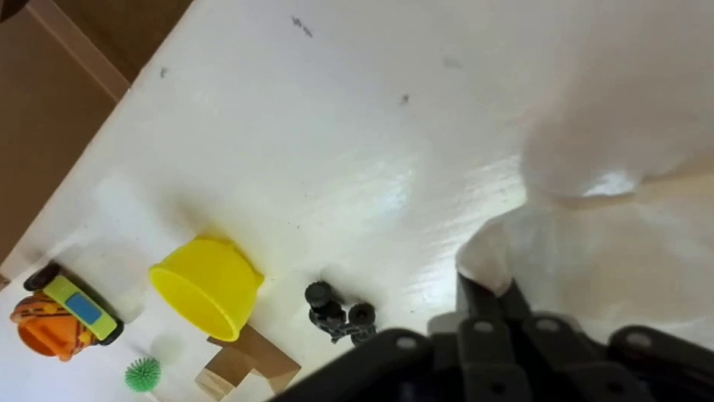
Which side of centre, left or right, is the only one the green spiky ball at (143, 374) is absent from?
right
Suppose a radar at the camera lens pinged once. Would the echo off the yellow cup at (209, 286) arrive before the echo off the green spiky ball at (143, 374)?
yes
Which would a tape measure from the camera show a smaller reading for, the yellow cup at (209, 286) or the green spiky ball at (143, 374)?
the yellow cup
